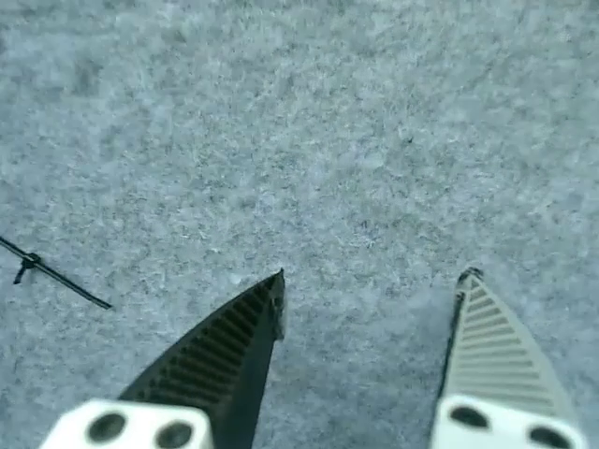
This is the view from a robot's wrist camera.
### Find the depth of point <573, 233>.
Looks like 13.7 centimeters.

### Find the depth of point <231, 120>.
Looks like 13.9 centimeters.

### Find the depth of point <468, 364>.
Looks like 8.9 centimeters.

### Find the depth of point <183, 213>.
Looks like 14.9 centimeters.

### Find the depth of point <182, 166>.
Looks like 14.5 centimeters.

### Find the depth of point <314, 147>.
Looks like 13.8 centimeters.

